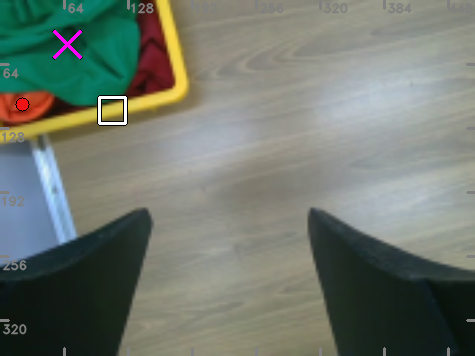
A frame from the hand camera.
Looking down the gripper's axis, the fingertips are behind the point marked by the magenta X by 0.183 metres.
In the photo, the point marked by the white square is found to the left of the gripper.
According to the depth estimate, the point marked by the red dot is 0.271 metres from the camera.
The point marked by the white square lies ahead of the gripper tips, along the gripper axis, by 0.157 metres.
